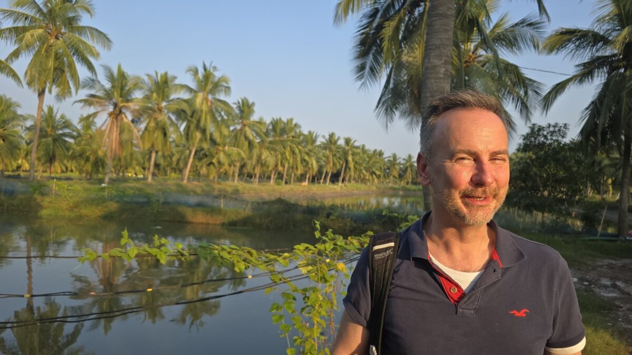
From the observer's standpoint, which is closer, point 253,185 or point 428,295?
point 428,295

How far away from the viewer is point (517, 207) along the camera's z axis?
615 inches

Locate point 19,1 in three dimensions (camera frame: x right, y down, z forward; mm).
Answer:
(-14645, -8681, 20938)

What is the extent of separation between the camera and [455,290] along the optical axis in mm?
1330

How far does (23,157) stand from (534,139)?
49381mm

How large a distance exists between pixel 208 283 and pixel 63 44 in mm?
18803

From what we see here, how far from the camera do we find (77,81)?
2255 centimetres

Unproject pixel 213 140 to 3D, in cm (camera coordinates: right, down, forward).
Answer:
(-1056, -383, 4350)

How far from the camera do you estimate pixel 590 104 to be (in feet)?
48.7

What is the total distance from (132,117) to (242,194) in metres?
11.9

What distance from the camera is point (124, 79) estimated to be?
2816 centimetres

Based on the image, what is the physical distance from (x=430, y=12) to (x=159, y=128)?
96.0ft

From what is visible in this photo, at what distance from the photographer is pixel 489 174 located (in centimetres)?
135

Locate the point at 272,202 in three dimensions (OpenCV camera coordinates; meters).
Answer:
(-1.91, 1.11, 18.67)

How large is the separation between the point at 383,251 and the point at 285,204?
16954 mm

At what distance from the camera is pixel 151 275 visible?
9.33 metres

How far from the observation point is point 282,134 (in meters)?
52.7

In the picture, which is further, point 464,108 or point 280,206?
point 280,206

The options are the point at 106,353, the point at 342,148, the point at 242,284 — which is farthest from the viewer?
the point at 342,148

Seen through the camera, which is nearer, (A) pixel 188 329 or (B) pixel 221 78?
(A) pixel 188 329

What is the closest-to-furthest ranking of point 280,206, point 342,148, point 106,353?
point 106,353 < point 280,206 < point 342,148

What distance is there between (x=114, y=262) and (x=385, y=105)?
26.1 feet

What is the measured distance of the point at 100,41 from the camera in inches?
898
